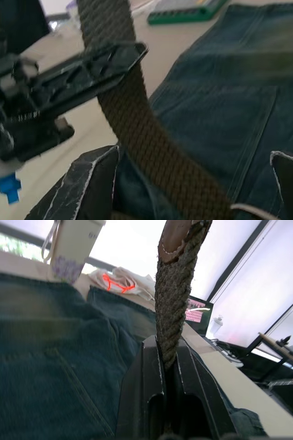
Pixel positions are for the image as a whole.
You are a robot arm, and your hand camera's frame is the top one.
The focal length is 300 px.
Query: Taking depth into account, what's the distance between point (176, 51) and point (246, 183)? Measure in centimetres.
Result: My estimate is 29.5 centimetres.
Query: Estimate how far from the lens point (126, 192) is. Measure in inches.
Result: Somewhere near 10.9 inches.
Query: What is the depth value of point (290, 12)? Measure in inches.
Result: I'd estimate 17.4 inches.
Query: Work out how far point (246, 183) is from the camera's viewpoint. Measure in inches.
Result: It's 9.5 inches away.
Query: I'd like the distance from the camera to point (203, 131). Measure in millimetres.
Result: That's 313 millimetres.
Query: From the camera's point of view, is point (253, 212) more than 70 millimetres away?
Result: yes
